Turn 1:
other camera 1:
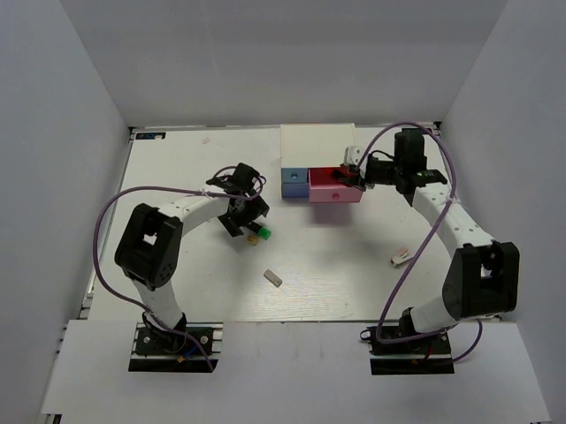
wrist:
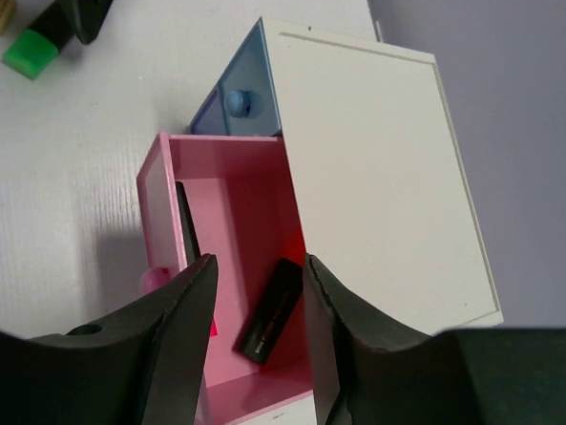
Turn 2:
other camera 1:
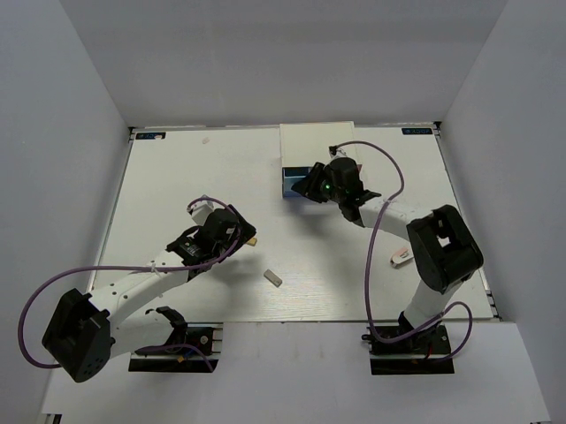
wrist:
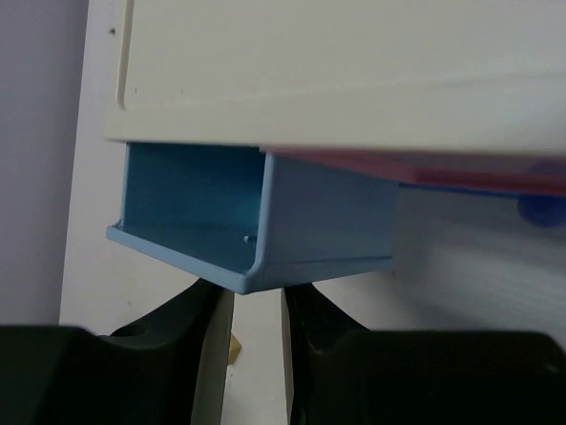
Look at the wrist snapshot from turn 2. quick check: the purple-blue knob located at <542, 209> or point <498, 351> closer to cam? point <498, 351>
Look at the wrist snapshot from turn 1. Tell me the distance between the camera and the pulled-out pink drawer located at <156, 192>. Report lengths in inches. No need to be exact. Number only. 8
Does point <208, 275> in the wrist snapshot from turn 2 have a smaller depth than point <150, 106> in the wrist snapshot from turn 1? yep
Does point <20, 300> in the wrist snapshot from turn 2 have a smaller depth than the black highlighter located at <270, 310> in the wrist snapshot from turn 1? nope
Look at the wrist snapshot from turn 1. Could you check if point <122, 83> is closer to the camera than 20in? yep
